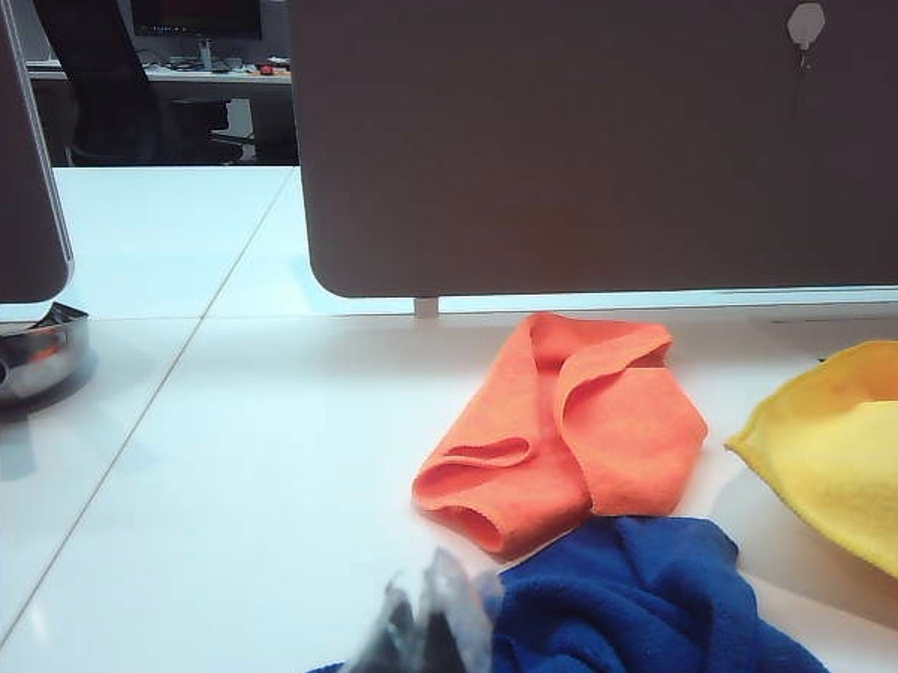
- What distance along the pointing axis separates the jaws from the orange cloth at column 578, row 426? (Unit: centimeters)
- 27.9 cm
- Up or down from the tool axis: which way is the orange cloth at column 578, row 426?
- down
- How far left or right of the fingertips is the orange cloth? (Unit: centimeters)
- right by 6.5 cm
